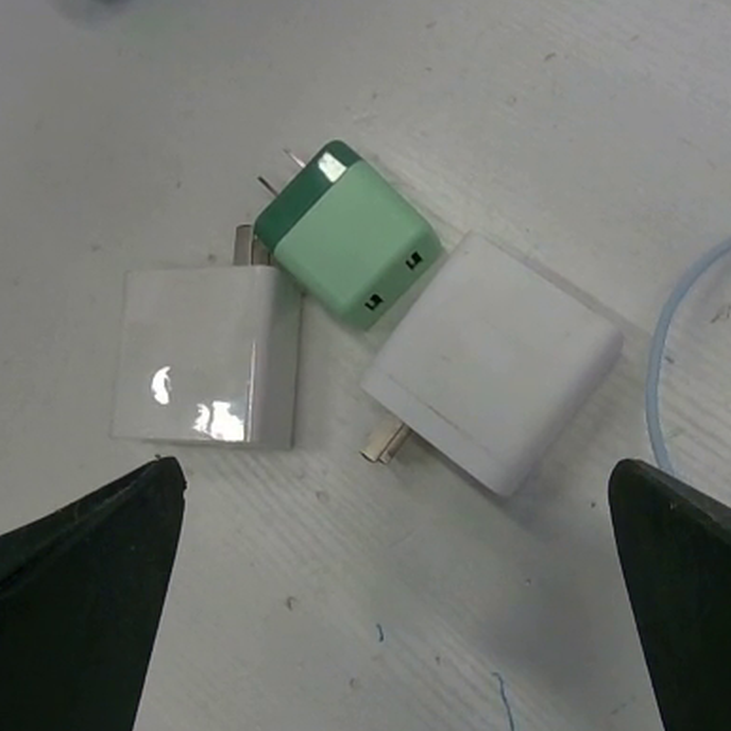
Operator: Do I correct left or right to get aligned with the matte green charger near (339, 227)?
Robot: I'd say left.
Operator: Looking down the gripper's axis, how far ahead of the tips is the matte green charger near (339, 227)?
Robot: 3.9 inches ahead.
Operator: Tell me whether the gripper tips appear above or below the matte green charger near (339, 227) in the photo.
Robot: The gripper tips appear below the matte green charger near (339, 227) in the photo.
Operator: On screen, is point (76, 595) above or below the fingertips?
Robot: Point (76, 595) appears below the fingertips in the image.
